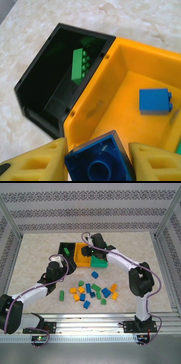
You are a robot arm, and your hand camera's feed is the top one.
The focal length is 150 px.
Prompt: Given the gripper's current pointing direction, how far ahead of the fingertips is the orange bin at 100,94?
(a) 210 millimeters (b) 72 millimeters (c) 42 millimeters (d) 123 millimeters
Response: (d) 123 millimeters

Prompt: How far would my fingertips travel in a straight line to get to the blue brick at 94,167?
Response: 12 millimeters.

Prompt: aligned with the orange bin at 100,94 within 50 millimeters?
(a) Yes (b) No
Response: (a) Yes

